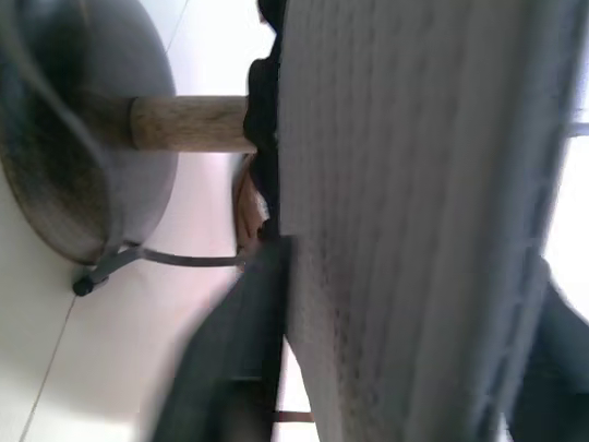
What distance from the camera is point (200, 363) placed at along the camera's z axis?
0.06m

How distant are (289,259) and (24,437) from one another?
0.490ft

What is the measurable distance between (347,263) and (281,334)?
0.02m

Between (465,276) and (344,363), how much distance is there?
3.3 cm

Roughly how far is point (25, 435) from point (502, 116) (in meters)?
0.20

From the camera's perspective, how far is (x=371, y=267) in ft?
0.21

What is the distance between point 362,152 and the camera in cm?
6.6

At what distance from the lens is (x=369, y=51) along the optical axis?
2.47 inches

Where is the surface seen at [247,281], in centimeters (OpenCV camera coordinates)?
(-0.8, 1.1, 7.6)

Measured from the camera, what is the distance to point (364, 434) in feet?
0.23

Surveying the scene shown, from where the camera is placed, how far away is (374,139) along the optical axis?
0.06 metres

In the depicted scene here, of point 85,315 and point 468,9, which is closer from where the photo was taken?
point 468,9

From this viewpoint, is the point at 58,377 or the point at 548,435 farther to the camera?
the point at 58,377

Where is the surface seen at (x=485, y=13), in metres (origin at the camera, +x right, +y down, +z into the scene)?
(0.021, -0.022, 0.045)

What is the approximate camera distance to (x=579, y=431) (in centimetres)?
6.0

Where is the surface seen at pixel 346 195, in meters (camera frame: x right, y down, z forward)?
(0.009, -0.004, 0.073)

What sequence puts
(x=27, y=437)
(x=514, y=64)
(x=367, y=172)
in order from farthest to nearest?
1. (x=27, y=437)
2. (x=367, y=172)
3. (x=514, y=64)

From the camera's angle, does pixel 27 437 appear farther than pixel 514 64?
Yes

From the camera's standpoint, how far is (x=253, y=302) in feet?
0.23

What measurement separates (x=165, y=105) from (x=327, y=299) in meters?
0.17

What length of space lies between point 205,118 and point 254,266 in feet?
0.50

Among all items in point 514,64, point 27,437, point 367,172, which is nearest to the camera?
point 514,64

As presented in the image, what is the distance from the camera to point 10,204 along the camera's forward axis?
158mm
